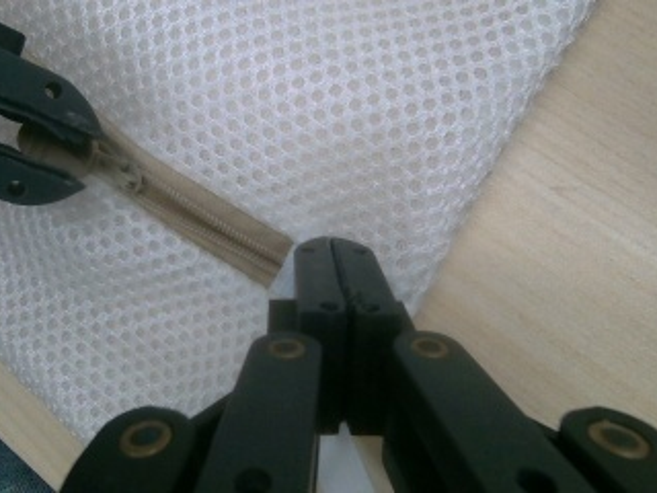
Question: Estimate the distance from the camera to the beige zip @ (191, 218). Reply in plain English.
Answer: 109 mm, roughly.

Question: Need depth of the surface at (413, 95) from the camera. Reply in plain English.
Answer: It's 107 mm away.

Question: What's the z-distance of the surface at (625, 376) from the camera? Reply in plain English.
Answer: The camera is 108 mm from the surface at (625, 376).

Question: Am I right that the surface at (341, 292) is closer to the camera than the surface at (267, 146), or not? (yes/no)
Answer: Yes.

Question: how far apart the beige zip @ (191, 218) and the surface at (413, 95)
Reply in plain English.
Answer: The distance is about 61 mm.

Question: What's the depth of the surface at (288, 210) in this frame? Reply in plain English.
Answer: 109 mm from the camera.

